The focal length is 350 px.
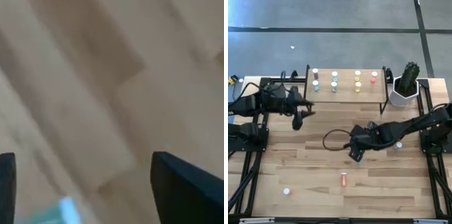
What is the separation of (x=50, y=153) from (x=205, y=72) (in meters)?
0.124

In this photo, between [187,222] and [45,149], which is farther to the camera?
[45,149]

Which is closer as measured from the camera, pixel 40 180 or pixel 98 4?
pixel 40 180

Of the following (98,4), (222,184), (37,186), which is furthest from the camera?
(98,4)

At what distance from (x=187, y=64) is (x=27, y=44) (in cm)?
11.5

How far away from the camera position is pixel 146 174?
24.8 cm

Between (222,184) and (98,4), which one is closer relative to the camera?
(222,184)

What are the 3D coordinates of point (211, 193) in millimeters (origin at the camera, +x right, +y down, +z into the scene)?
(21, 18, 81)

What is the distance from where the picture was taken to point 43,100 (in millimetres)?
243

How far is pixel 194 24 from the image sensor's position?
0.268m

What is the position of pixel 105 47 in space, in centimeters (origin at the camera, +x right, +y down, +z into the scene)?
(-0.5, -4.6, 25.5)

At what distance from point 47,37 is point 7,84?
0.045 meters

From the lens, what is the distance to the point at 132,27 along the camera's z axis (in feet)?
0.853

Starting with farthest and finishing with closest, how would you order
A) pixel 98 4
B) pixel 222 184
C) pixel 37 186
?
pixel 98 4 > pixel 37 186 > pixel 222 184

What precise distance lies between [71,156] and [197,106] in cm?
9.5

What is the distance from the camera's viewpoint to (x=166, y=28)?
0.264m

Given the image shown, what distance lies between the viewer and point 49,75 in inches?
9.68

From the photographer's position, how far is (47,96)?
0.799ft

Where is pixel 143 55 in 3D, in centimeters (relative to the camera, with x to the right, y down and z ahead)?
(2.1, -4.1, 25.9)

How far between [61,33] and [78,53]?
0.78 inches

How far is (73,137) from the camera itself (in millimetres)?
243

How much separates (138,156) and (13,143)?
8.6 cm

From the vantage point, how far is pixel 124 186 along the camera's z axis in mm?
244
